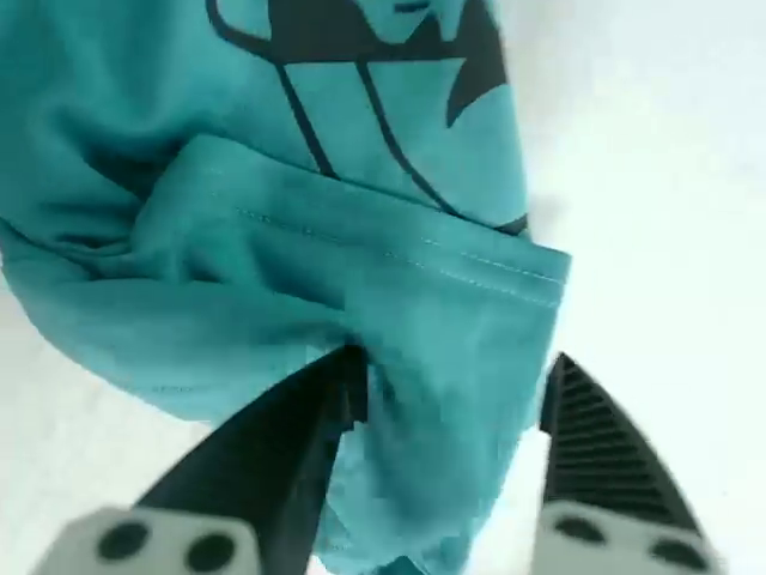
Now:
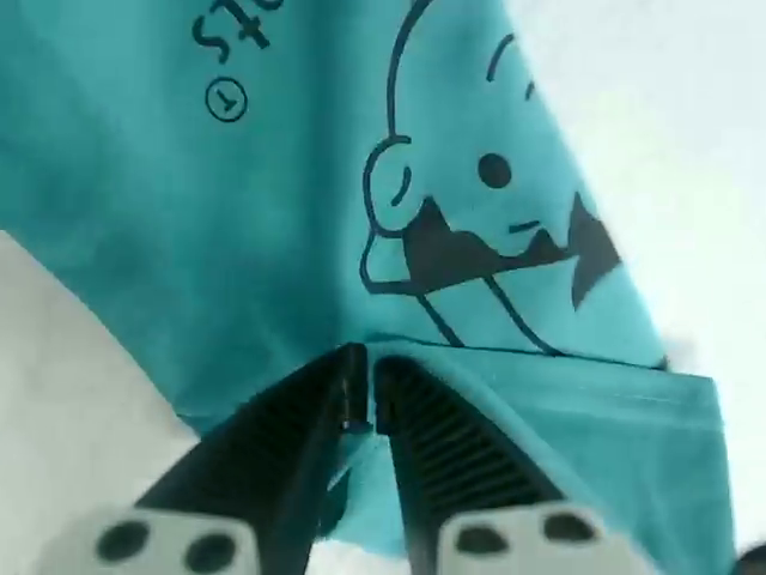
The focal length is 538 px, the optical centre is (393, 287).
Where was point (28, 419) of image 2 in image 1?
out of view
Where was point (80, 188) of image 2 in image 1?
out of view
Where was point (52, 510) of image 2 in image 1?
out of view
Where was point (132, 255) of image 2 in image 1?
out of view
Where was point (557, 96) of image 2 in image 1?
out of view
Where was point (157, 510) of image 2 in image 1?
on the gripper
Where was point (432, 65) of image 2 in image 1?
out of view
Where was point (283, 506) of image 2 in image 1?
on the gripper
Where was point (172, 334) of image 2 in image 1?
out of view
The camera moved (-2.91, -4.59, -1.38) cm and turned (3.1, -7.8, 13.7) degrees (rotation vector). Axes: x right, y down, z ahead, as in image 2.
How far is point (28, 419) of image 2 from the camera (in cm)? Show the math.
In image 1: out of view, so can't triangulate
Estimated depth: about 17.0 cm
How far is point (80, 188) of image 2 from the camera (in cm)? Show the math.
In image 1: out of view, so can't triangulate
Estimated depth: about 14.9 cm
